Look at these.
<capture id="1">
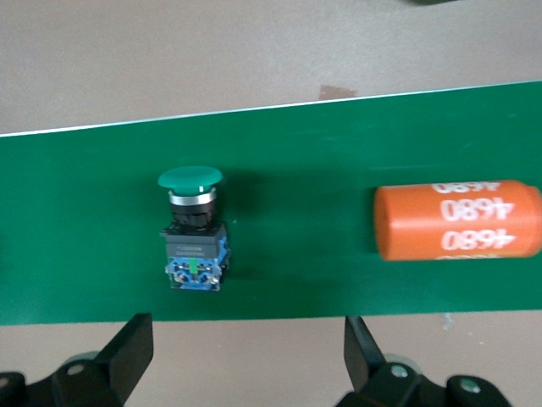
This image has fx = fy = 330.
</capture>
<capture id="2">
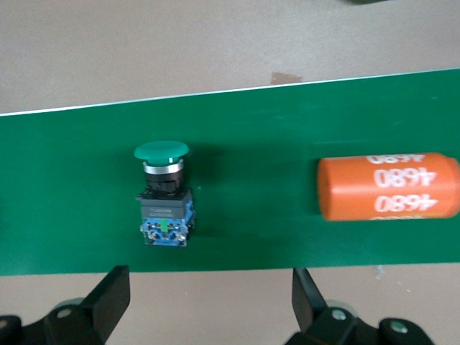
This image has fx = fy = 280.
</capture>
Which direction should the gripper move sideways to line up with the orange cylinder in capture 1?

Right

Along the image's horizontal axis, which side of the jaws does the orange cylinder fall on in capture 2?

Right

